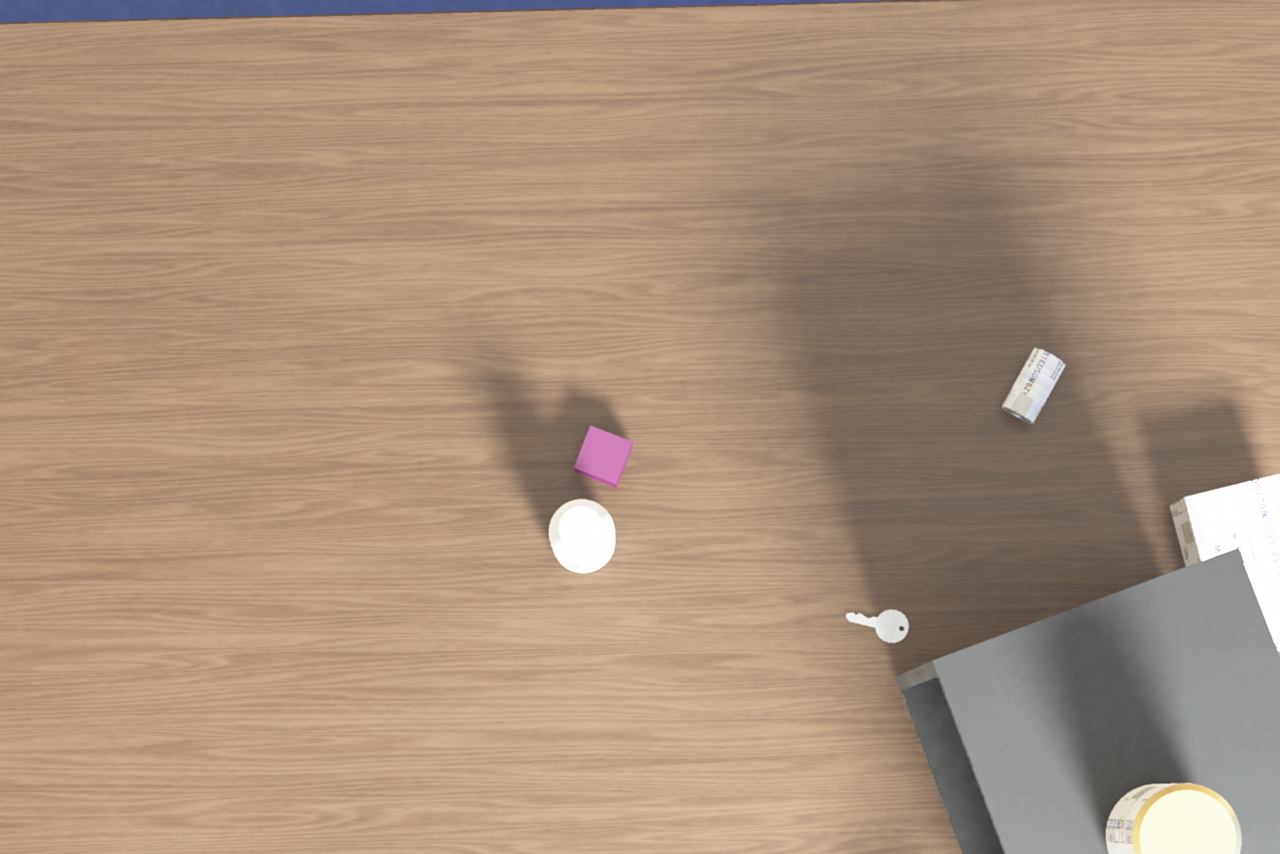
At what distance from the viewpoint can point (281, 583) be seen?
249.6 cm

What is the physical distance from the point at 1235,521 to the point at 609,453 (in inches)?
17.78

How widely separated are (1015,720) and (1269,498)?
0.358 metres

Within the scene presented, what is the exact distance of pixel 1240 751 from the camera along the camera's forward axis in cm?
217.7

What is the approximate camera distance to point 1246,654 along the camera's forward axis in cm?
218.4

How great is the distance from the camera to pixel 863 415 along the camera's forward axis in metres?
2.510

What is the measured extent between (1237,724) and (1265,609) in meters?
0.262

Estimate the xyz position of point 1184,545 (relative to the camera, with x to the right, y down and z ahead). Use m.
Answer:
(0.397, 0.086, 2.482)

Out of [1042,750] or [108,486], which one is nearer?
[1042,750]

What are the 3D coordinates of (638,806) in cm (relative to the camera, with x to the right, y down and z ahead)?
(-0.1, 27.6, 247.9)

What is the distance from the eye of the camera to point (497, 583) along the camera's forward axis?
2.496 m

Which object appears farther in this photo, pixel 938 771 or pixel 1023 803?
pixel 938 771

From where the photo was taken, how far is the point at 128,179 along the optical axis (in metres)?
2.528

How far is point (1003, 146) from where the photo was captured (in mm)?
2532

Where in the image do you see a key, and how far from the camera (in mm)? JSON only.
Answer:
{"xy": [884, 624], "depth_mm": 2491}

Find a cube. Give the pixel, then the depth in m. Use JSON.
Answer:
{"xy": [603, 456], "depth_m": 2.473}

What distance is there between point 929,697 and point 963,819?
91 millimetres

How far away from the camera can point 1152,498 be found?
2.504m
